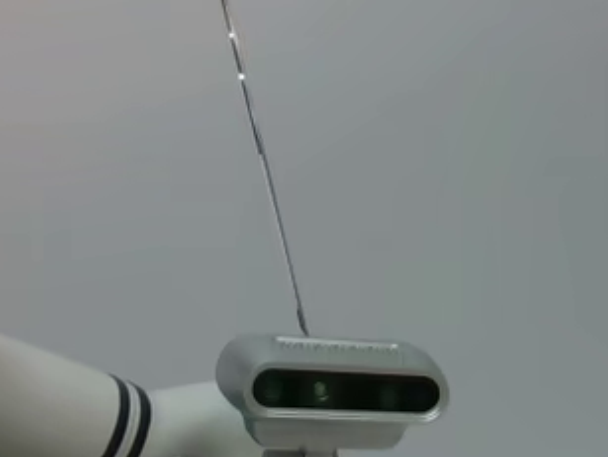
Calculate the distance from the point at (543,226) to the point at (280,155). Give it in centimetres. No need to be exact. approx. 21 cm
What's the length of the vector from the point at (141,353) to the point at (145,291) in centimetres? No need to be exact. approx. 4 cm
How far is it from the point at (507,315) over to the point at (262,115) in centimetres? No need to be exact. approx. 24 cm
